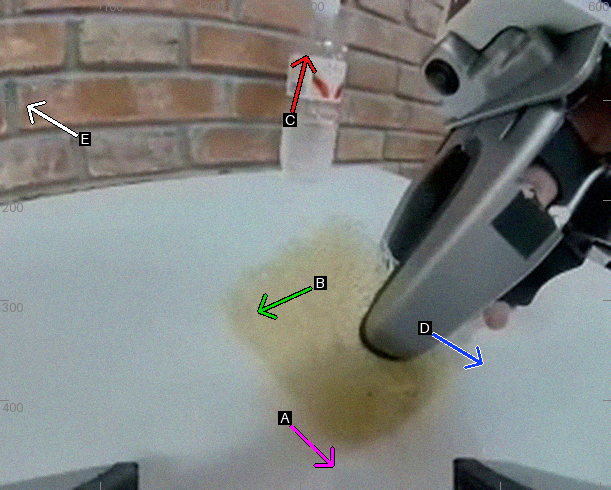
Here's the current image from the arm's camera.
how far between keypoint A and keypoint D They're about 10.9cm apart.
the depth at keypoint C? Keypoint C sits about 40.5cm away.
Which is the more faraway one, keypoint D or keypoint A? keypoint D
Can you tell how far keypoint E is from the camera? It's 29.8cm away.
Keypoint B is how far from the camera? 12.4cm from the camera.
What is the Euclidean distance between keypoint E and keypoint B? That's roughly 35.6cm.
